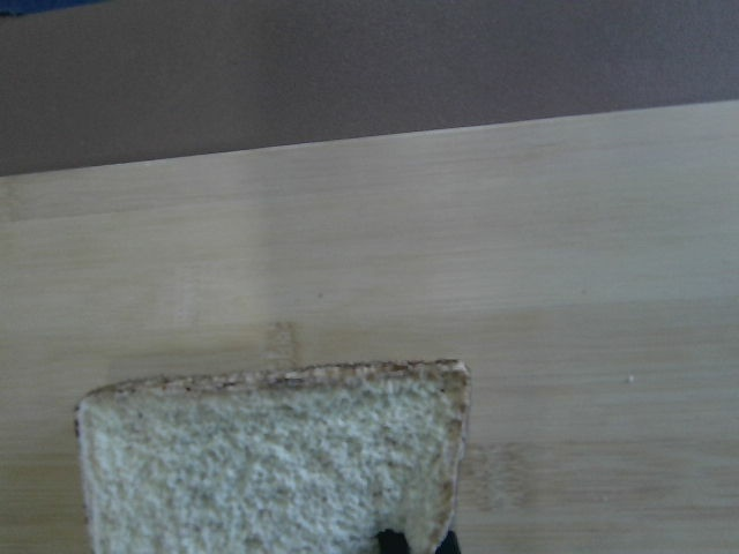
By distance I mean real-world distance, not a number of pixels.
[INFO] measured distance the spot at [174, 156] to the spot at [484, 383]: 0.127 m
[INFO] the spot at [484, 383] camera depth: 0.153 m
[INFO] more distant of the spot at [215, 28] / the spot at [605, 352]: The spot at [215, 28]
